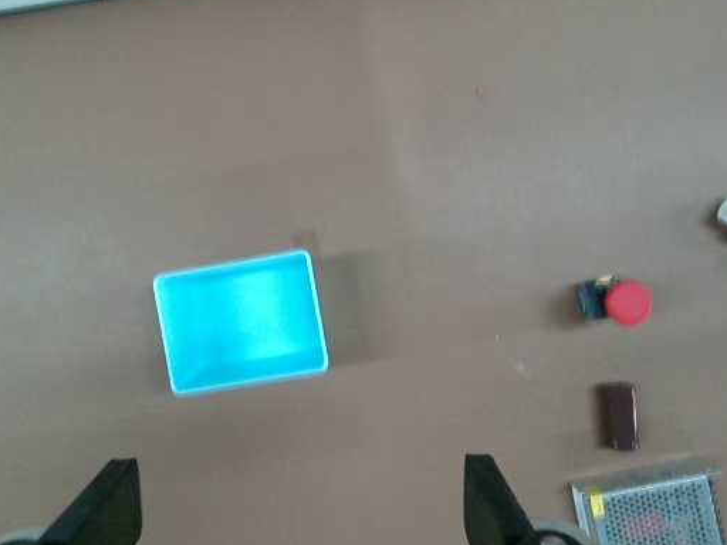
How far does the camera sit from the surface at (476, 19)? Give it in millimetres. 548
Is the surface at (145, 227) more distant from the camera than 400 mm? Yes
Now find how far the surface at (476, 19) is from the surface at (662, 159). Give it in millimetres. 232
